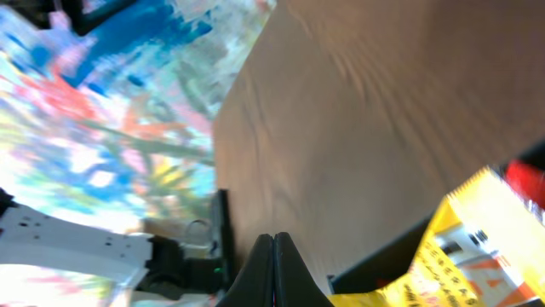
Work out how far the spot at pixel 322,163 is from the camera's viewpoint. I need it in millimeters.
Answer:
395
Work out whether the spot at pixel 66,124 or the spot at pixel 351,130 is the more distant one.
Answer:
spot at pixel 66,124
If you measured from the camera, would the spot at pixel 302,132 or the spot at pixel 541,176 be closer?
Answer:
spot at pixel 541,176
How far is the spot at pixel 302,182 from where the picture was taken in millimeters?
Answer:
420
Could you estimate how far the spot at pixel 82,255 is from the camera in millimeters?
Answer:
381
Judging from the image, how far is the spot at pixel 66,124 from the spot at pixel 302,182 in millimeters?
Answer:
1177
